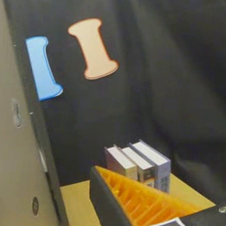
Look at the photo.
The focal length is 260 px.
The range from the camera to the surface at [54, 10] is 105.8 centimeters.
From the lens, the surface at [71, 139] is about 119.6 centimeters away.
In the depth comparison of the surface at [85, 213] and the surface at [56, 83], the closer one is the surface at [85, 213].
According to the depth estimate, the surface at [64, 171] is 122.5 centimeters from the camera.
